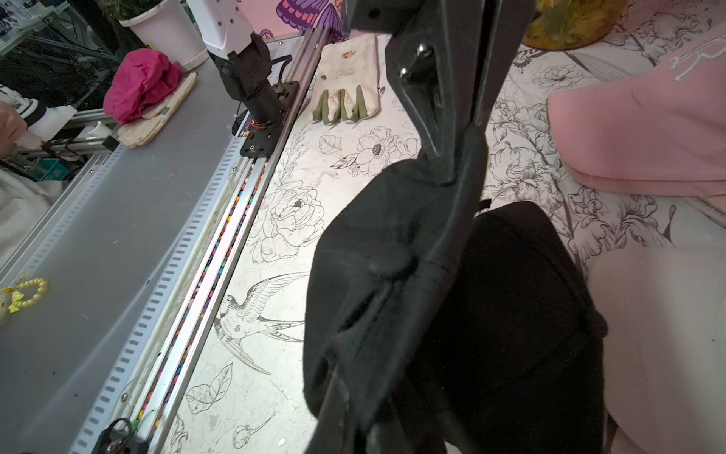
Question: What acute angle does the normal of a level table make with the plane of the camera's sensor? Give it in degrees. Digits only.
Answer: 58

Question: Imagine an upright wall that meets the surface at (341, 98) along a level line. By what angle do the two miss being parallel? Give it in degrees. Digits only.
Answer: 84

